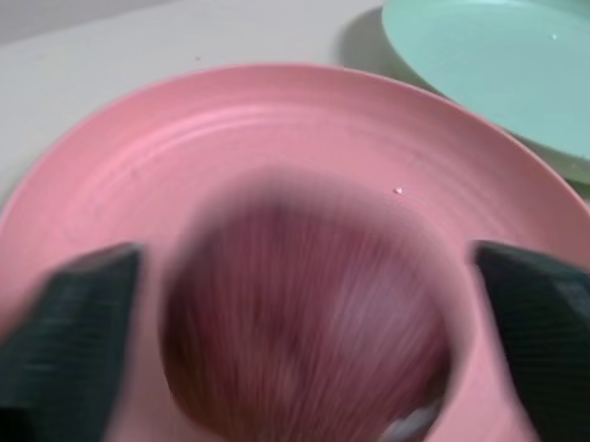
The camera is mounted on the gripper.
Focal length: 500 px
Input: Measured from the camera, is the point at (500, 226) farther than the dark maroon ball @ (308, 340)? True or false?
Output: true
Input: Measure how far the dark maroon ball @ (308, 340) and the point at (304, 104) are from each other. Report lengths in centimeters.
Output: 15.5
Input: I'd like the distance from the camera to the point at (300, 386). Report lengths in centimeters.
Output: 8.1
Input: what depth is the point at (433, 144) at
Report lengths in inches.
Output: 8.5
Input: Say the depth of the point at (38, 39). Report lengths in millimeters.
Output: 253
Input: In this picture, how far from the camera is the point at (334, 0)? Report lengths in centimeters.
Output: 31.5
